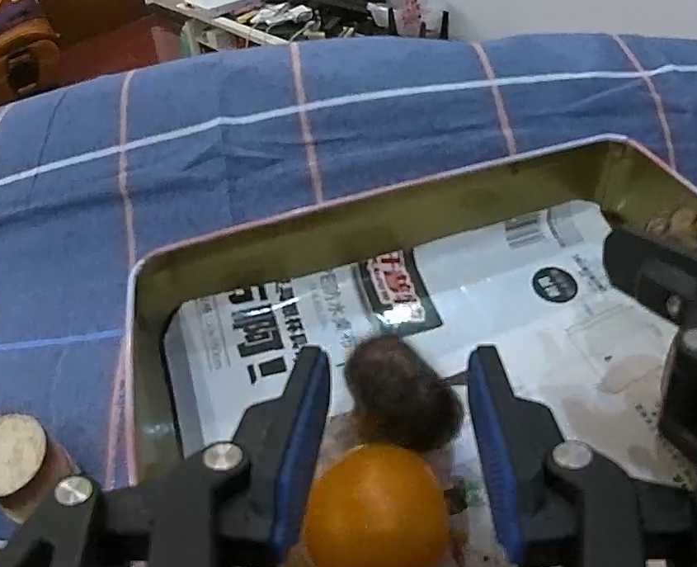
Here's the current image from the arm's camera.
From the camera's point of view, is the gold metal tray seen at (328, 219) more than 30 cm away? No.
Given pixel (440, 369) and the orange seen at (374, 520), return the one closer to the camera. It's the orange seen at (374, 520).
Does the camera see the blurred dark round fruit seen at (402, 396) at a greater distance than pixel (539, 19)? No.
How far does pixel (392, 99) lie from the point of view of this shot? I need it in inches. Looks like 9 in.
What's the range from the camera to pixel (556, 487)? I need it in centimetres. Estimated at 7 cm.
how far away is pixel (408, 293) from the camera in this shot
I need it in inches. 8 in from the camera.
